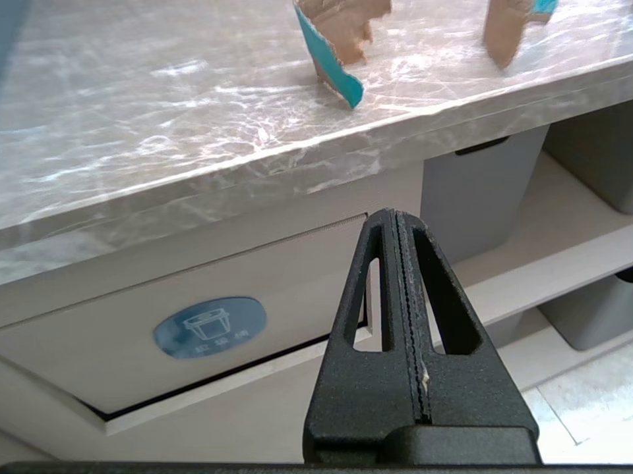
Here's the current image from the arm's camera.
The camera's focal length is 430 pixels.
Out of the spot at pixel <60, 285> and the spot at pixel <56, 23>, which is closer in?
the spot at pixel <60, 285>

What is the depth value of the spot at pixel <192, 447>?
56.4 cm

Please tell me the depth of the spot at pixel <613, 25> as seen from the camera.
33.2 cm

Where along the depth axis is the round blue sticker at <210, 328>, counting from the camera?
42.7 cm

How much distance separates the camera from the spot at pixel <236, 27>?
40.2 cm

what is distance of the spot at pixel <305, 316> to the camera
47.2 cm

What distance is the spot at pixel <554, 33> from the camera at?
33.1 cm

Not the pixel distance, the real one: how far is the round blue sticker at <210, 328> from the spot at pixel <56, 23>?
34.2 cm

